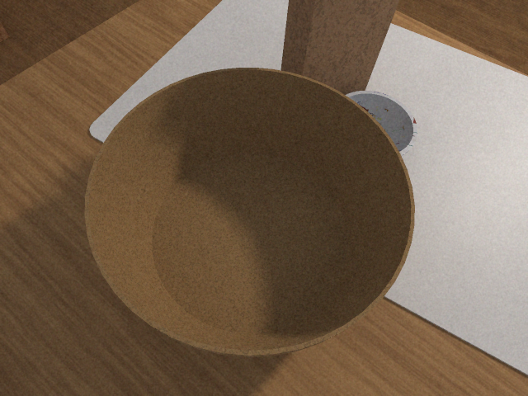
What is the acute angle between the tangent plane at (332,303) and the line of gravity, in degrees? 25
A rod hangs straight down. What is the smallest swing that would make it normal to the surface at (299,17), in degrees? 90
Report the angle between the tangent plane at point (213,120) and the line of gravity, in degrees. 17
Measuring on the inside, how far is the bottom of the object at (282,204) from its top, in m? 0.079
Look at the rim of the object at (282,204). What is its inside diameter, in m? 0.204
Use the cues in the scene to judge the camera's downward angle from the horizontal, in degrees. 61
